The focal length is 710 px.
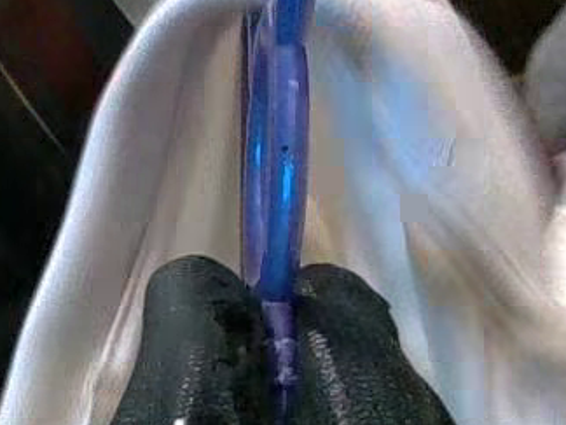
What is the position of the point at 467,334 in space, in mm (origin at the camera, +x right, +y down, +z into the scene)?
(33, 23, 135)

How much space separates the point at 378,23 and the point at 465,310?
0.05 m

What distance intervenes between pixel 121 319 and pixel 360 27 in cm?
6.1

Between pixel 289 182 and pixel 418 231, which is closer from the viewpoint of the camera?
pixel 289 182

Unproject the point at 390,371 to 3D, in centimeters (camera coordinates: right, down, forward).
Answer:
(1.0, 1.6, 7.1)

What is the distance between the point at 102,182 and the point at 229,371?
59 millimetres

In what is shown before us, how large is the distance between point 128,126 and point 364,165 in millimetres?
41

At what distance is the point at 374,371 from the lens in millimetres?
71

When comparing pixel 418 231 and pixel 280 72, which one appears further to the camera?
pixel 418 231

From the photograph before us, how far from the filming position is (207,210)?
4.89 inches

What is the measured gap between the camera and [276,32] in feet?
0.31

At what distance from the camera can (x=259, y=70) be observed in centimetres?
9.9

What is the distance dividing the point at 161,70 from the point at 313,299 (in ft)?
0.16

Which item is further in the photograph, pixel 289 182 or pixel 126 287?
pixel 126 287

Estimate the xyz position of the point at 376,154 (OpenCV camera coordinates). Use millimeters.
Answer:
(16, -10, 124)

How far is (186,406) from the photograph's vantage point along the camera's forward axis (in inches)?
2.55

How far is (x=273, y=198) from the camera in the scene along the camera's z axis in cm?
9.2

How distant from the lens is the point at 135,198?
0.12 metres

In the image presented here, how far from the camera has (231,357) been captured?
0.07 m

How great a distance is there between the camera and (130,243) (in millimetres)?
122

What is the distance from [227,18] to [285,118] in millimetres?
29
